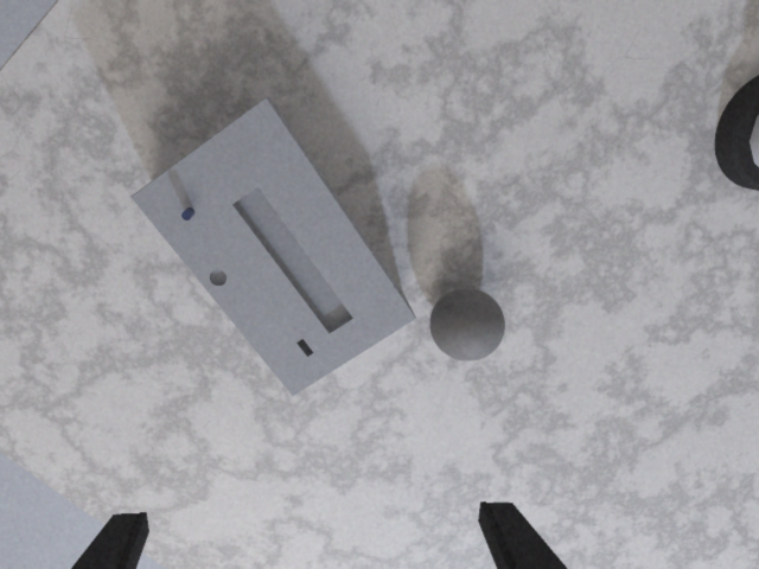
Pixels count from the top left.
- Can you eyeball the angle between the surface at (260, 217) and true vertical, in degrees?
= 90
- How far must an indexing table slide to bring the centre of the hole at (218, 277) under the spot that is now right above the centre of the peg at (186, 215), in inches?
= 1.9
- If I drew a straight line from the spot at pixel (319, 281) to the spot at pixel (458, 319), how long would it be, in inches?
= 4.2
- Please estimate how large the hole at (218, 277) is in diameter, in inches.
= 0.5
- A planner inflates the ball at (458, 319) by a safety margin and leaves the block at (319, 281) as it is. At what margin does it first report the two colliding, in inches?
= 0.8
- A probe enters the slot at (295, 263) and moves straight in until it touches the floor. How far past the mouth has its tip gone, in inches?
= 0.2
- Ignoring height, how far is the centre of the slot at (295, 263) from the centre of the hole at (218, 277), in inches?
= 2.1
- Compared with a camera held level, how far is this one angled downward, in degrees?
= 70
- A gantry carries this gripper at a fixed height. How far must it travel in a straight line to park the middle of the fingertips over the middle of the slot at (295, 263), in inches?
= 0.3
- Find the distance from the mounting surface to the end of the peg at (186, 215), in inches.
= 0.5
